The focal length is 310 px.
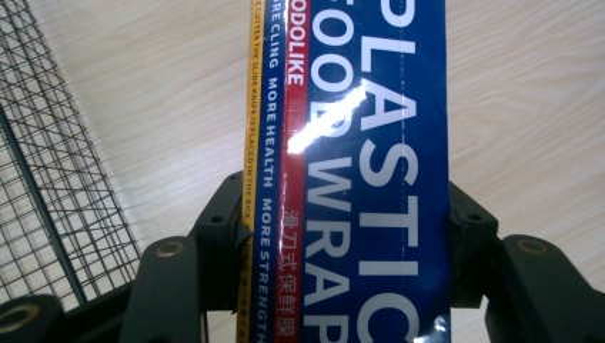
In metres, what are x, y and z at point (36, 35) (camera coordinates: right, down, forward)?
(-0.199, -0.102, 0.230)

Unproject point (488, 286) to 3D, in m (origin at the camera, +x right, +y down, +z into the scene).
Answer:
(0.045, 0.028, 0.074)

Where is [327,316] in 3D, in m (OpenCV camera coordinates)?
(0.006, 0.033, 0.071)

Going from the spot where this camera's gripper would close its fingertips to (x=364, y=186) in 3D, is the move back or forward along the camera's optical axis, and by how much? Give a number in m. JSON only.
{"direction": "back", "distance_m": 0.037}

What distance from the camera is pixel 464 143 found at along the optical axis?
0.250 metres

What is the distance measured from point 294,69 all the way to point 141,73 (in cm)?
20.4

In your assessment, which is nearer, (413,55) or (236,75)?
(413,55)

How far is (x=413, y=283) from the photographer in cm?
7.5

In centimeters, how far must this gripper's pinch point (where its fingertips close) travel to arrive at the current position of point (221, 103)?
15.6

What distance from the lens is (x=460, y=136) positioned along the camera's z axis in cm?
25.0

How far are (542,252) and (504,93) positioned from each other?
0.236 meters

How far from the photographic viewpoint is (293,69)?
78mm

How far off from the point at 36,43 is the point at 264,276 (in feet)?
0.900

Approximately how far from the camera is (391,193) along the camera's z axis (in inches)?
3.02

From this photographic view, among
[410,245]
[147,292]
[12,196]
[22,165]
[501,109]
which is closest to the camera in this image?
[147,292]

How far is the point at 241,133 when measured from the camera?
23.8 centimetres

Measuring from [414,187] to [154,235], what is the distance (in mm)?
209

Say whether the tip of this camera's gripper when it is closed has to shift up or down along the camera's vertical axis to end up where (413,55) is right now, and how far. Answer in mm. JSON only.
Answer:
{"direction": "up", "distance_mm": 39}

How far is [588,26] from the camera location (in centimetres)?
26.5

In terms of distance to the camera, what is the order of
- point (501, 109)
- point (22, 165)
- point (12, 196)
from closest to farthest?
point (22, 165) < point (12, 196) < point (501, 109)

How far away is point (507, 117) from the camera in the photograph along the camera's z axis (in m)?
0.254

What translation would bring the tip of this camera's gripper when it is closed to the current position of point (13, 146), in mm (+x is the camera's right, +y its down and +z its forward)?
(-151, -20, 37)

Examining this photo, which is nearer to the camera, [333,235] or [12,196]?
[333,235]

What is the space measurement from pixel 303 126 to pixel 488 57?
25.3 centimetres

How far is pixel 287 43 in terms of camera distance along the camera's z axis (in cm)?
7.8

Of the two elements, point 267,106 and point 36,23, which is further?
point 36,23

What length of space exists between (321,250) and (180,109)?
20.1 centimetres
